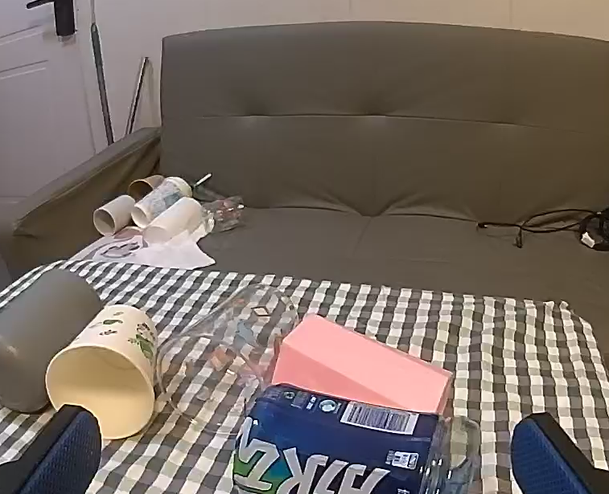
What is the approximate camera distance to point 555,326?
1.236ft

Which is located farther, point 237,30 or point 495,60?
point 237,30

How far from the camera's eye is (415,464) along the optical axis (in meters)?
0.191

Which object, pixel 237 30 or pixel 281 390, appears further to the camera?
pixel 237 30

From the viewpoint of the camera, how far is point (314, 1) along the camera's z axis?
1.143 m

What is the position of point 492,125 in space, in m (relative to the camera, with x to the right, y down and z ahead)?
(0.417, -0.273, 1.028)

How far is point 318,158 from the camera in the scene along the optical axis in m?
1.166

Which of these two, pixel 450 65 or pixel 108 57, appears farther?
pixel 108 57

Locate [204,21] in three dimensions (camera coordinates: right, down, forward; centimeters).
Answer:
(-27.3, -62.2, 124.6)

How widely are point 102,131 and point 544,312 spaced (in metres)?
1.456

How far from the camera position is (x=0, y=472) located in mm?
71

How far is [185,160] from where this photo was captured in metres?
1.268

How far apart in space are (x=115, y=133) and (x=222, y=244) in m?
0.695

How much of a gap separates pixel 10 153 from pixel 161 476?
181.5 centimetres

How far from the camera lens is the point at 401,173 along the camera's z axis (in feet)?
3.659

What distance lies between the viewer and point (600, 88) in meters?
0.933

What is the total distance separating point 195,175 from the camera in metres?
1.267

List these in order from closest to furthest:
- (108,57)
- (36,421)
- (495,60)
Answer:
1. (36,421)
2. (495,60)
3. (108,57)

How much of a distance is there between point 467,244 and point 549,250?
176 mm

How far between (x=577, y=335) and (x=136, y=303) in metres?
0.395

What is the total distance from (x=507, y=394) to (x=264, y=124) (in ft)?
3.245

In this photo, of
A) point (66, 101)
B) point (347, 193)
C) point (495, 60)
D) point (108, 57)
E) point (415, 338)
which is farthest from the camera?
point (66, 101)

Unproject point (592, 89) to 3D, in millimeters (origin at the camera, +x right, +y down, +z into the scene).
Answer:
(643, -360, 940)
